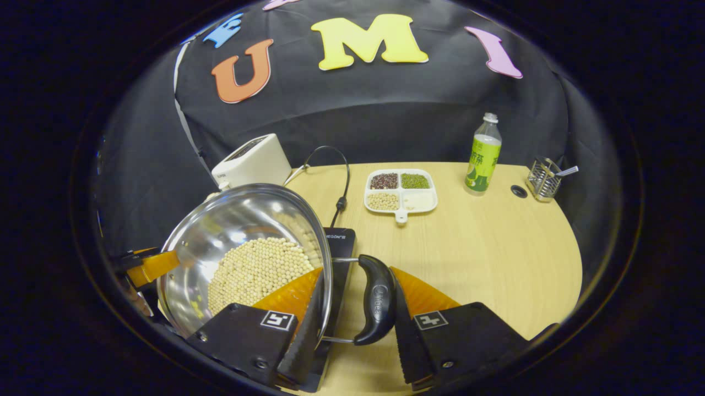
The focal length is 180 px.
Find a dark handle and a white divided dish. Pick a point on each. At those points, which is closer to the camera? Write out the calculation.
Dark handle: at (380, 290), depth ≈ 10.3 cm
White divided dish: at (417, 198), depth ≈ 37.5 cm
Comparison: 10.3 < 37.5
Closer to the camera: dark handle
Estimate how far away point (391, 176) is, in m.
0.45
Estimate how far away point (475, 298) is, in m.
0.19
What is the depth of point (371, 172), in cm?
46.6
